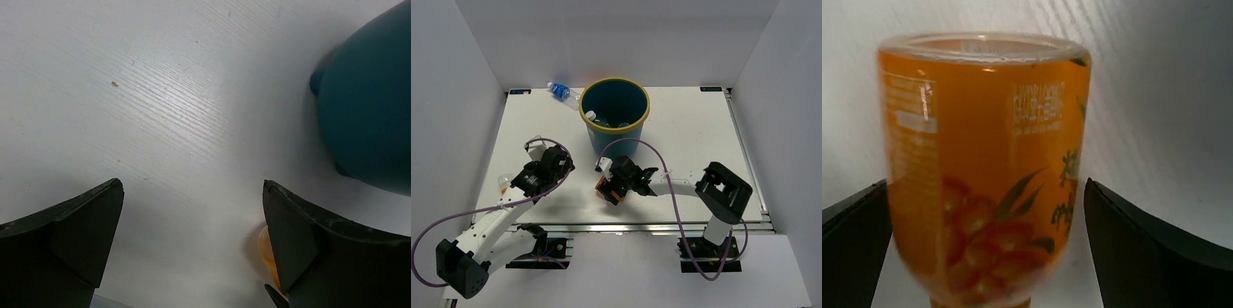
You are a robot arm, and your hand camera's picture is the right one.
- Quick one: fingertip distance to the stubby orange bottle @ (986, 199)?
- 5.9 centimetres
